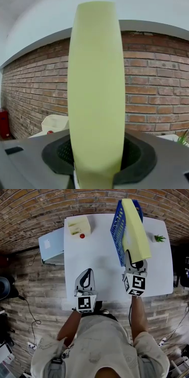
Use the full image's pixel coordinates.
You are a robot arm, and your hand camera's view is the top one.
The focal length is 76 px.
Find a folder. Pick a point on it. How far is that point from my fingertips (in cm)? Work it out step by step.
Where the fingertips would meet: at (95, 127), depth ≈ 10.7 cm
Folder: at (96, 90), depth ≈ 5.6 cm
Ahead = object depth - fingertip depth = 5.6 - 10.7 = -5.1 cm
Right of the fingertips ≈ 0.4 cm
Down from the fingertips ≈ -5.4 cm
Total distance = sqrt(ahead^2 + right^2 + down^2) = sqrt((-5.1)^2 + 0.4^2 + (-5.4)^2) = 7.4 cm
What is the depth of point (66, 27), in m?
0.411
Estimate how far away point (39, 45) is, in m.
0.560
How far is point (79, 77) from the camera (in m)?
0.058
